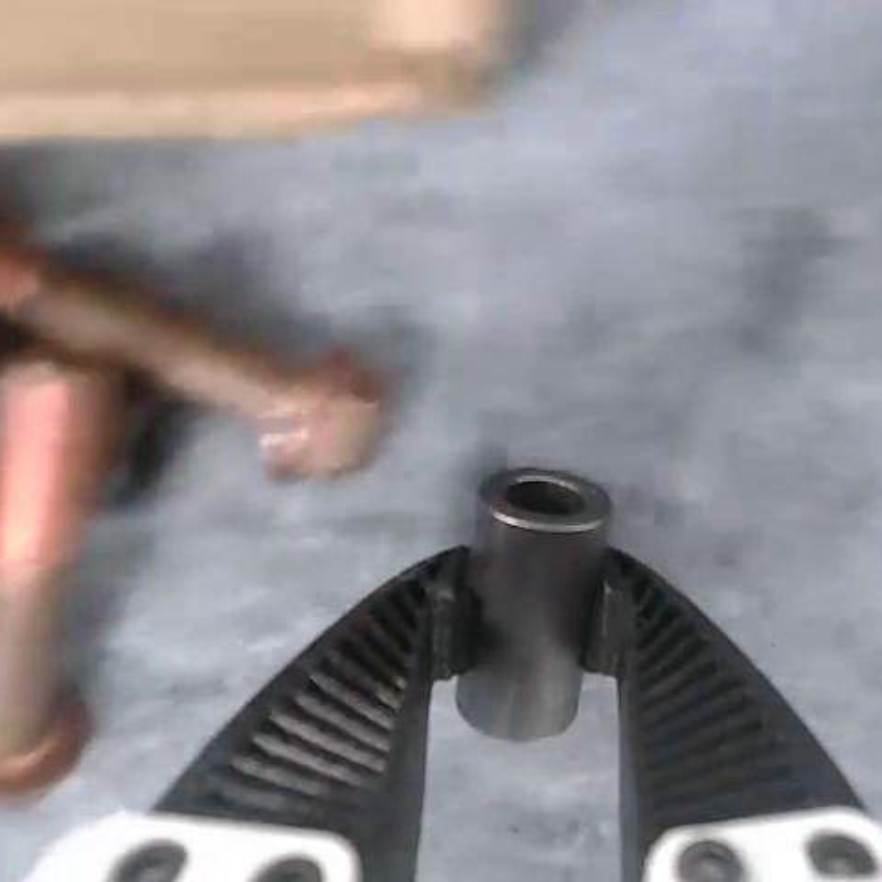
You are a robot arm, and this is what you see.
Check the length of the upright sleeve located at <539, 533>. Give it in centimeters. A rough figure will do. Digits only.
4
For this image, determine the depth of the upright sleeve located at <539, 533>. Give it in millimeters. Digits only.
107
